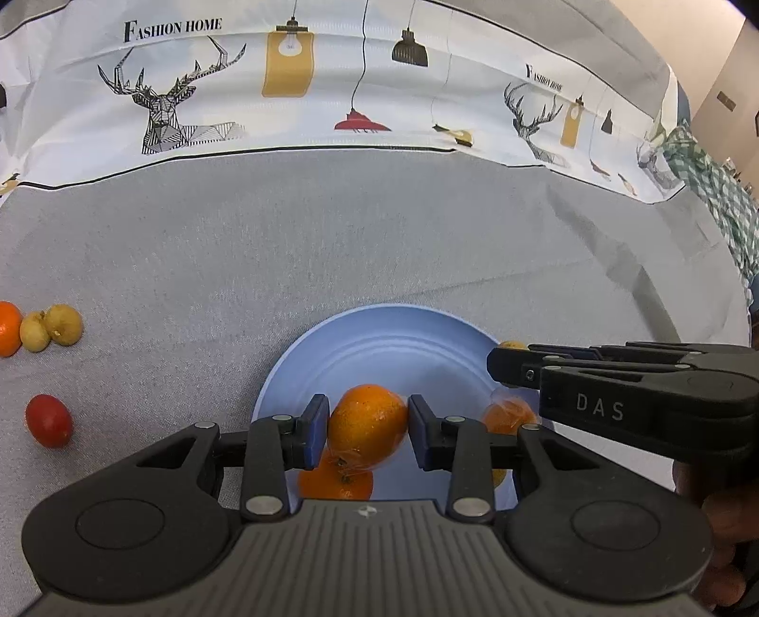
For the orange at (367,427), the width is 31 mm.
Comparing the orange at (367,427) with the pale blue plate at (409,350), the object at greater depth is the pale blue plate.
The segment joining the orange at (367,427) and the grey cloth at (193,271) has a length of 184 mm.
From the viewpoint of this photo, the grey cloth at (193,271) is 240 mm away.
